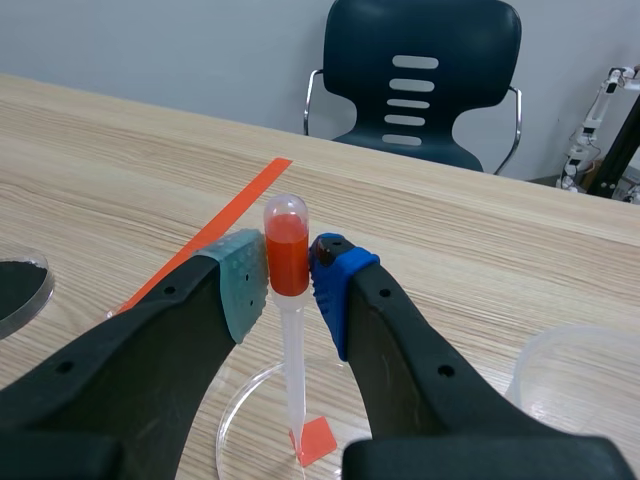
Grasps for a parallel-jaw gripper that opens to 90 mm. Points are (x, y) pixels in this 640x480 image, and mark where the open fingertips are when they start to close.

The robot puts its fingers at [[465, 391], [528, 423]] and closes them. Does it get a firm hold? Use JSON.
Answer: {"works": true}

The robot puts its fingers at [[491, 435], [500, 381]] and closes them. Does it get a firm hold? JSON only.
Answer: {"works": false, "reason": "finger_hits_object"}

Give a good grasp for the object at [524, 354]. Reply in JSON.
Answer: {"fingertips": [[469, 383], [530, 415]]}

